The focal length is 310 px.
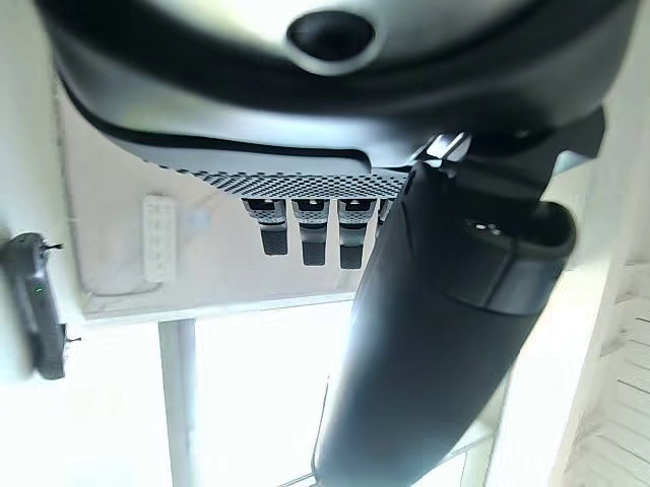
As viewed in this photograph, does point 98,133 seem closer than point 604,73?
No

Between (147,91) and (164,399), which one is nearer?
(147,91)

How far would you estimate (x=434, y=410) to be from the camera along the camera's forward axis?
72 mm

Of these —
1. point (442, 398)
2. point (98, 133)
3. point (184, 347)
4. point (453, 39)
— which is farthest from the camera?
point (184, 347)

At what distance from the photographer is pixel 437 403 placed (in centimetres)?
7.1

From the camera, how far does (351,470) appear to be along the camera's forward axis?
3.46 inches

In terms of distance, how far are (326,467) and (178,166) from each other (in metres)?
0.09

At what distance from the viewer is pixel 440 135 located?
5.3cm

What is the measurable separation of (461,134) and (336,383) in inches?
2.66

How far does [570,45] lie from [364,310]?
0.189 feet

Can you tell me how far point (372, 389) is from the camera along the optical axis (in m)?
0.07

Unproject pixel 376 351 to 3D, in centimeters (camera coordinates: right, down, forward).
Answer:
(0.9, 2.2, 7.0)

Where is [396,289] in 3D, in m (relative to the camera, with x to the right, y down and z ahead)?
(0.012, 0.007, 0.064)

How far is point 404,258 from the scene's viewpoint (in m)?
0.06

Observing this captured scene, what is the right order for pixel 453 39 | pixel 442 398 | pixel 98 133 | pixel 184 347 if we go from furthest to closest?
pixel 184 347 > pixel 98 133 > pixel 442 398 > pixel 453 39

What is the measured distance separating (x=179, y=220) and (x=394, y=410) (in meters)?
0.91

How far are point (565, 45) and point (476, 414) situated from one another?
0.07 meters

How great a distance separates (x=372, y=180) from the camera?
0.08m

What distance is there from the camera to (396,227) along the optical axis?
0.210 ft

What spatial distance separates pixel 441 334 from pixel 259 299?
39.81 inches

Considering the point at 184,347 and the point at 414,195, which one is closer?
the point at 414,195

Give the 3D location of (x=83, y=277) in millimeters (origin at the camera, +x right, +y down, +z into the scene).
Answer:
(-645, 58, 784)

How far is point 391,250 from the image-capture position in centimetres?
6.5
